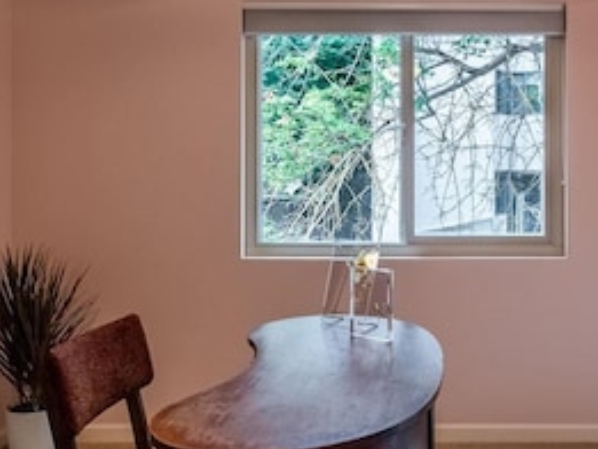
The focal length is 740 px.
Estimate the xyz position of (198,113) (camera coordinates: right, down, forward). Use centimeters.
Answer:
(-44, -51, 354)

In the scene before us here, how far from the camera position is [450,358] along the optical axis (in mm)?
3404

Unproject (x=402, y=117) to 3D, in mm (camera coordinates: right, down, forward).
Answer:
(501, -505, 3505)

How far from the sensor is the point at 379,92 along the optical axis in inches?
139

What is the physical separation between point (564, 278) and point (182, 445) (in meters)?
2.50

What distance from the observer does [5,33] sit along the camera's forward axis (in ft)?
12.0

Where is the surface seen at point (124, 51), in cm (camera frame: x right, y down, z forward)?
(-77, -79, 359)

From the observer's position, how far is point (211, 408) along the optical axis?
1441mm

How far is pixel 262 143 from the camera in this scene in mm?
3619

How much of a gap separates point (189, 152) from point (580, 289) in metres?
1.92

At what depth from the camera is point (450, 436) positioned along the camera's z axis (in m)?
3.40

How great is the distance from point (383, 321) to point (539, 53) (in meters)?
1.86

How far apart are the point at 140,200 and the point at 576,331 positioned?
212cm

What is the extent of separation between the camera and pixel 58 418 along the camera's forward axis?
5.41ft

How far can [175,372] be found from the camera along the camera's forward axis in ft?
11.8

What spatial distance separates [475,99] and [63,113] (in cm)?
192

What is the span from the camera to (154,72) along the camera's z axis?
11.7ft

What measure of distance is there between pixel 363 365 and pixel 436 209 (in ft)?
6.08
